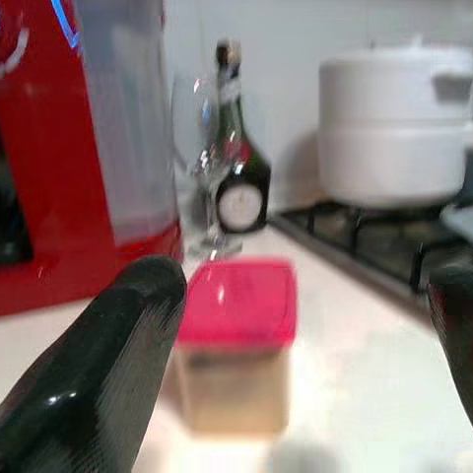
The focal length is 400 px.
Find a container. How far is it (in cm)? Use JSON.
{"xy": [236, 334], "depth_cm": 18.6}
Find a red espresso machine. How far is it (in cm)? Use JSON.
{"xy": [68, 194], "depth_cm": 34.1}
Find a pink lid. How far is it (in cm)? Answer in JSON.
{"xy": [240, 304], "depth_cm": 21.3}
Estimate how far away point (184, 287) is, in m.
0.099
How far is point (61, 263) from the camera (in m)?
0.353
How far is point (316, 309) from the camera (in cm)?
34.5
